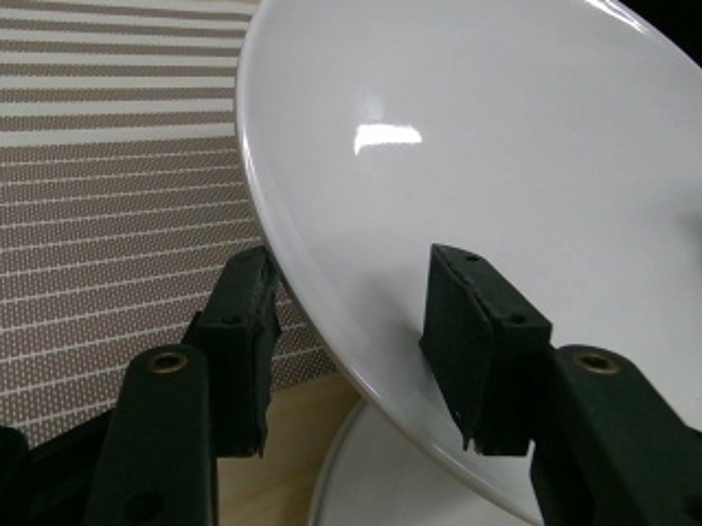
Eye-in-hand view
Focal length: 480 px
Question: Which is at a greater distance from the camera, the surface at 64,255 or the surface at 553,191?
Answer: surface at 64,255

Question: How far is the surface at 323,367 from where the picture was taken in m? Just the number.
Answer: 0.210

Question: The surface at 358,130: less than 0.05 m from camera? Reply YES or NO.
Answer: NO

